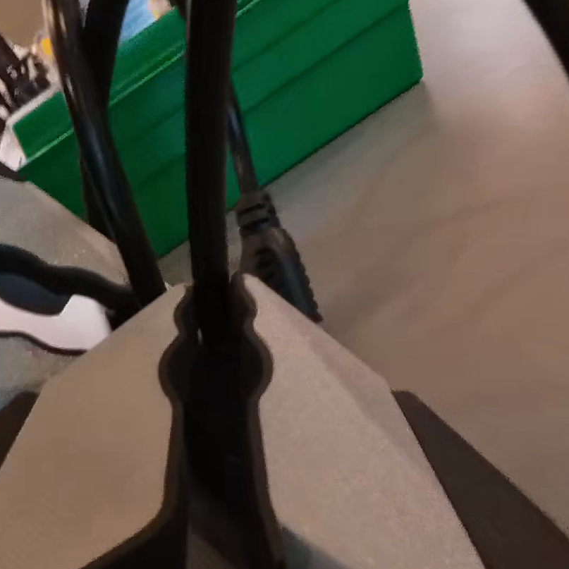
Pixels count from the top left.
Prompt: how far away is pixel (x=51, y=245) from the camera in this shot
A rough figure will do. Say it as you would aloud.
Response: Fifteen centimetres.

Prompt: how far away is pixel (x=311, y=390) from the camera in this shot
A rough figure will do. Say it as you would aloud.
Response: Ten centimetres.

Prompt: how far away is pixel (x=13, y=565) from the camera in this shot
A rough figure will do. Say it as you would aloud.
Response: Six centimetres.

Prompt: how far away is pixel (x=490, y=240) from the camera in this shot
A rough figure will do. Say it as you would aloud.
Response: Twenty-five centimetres.

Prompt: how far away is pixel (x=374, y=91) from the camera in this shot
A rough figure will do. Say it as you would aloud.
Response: Forty centimetres.

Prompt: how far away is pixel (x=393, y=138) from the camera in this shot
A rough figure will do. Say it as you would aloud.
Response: Thirty-seven centimetres.

